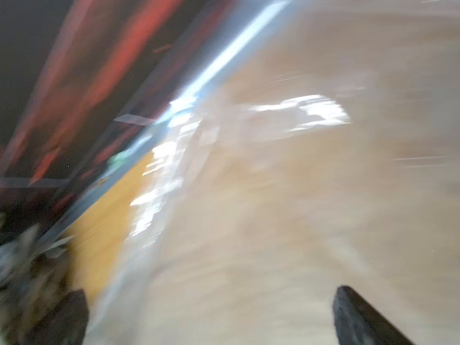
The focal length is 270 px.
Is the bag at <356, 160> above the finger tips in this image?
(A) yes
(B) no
A
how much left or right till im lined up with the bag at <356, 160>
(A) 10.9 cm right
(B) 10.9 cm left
A
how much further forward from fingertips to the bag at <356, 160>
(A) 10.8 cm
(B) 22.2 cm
A
